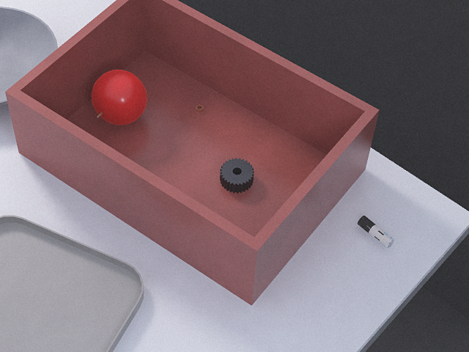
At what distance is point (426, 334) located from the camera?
1.971 metres

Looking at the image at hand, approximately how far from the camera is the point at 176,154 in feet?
4.230

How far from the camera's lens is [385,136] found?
181.8cm

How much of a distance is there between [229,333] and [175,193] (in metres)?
0.177

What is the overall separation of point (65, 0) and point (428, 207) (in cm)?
62.7

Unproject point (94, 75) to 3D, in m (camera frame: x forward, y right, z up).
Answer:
(1.321, -0.190, 0.137)

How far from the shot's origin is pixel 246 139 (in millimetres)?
1309

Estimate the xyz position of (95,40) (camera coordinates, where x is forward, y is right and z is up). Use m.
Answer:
(1.278, -0.183, 0.178)

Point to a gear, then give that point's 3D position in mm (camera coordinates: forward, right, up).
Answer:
(237, 175), at (1248, 3, 0)

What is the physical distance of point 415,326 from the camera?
1981 millimetres

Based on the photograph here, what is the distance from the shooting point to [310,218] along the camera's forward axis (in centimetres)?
118.1

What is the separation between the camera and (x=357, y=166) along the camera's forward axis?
4.084ft

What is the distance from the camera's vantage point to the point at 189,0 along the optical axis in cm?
198.0

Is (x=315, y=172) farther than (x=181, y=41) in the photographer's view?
No

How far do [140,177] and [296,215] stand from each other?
18.6 centimetres

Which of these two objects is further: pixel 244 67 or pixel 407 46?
pixel 407 46

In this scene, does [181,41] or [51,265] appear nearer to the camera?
[51,265]

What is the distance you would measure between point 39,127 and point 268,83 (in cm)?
30.2
